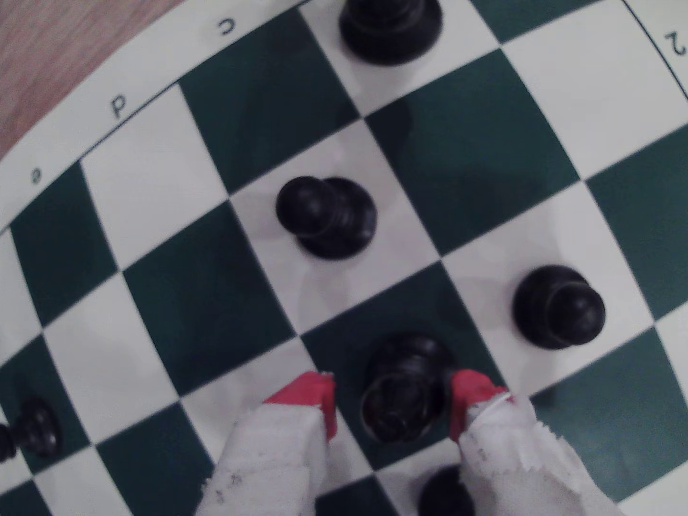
Work out how far the spot at (408, 251) is from the camera's viewpoint. (in meters) Roughly is fine.
0.13
Tell me the distance between the spot at (312, 408) and the bishop @ (403, 397). (in meters) Roughly is fine.
0.02
The bishop @ (403, 397) or the spot at (338, 272): which one is farther away from the camera?
spot at (338, 272)
Estimate the distance from the camera to the spot at (617, 382). (in meters) Roughly is fine.
0.12
If I'm looking through this camera, how far away is the spot at (135, 281) (meters)? Roughly is fine.
0.15
what is distance of the spot at (36, 489) to the camera
(in meters) Roughly is fine.
0.16
Please verify whether the lens is less than 0.25 m from the spot at (158, 290). Yes or no?
yes
